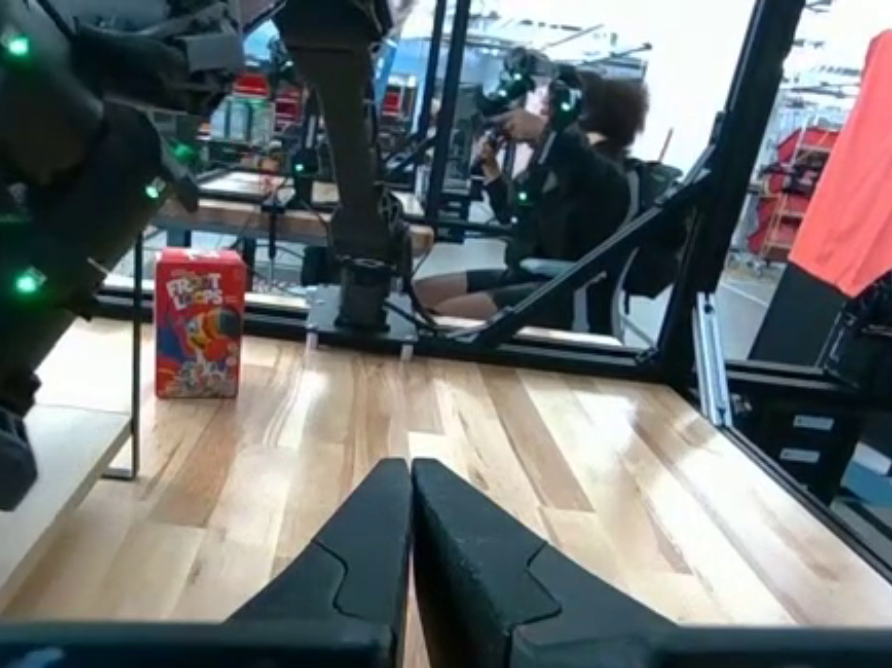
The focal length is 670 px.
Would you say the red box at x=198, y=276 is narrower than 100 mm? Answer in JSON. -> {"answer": true}
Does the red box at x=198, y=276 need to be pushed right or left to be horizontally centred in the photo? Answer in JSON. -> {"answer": "right"}
